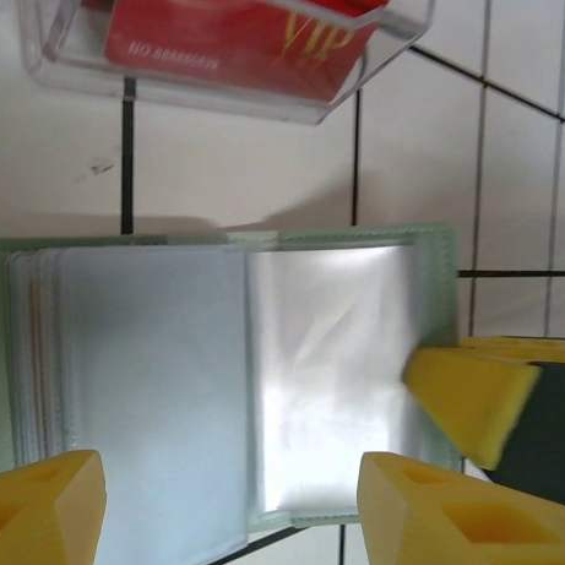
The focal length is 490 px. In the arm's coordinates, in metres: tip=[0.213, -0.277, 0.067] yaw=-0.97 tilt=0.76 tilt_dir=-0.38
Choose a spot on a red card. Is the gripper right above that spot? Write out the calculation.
Red card: pixel (246, 43)
Going straight down, the gripper lands at: (117, 411)
Offset right in the image ≈ 0.033 m
Offset up in the image ≈ 0.102 m
Image right, in the arm's axes = (cos(yaw), sin(yaw)) = (cos(-0.97), sin(-0.97)) = (0.565, -0.825)
Image up, in the arm's axes = (-sin(yaw), cos(yaw)) = (0.825, 0.565)
Move = offset right * image right + offset up * image up = 0.033 * (0.565, -0.825) + 0.102 * (0.825, 0.565) = (0.103, 0.030) m
Target = tip + move = (0.213, -0.277) + (0.103, 0.030) = (0.316, -0.247) m
Distance to move = sqrt(0.103^2 + 0.030^2) = 0.107 m
Lined up (within 0.02 m)? 0.107 >= 0.02, so no
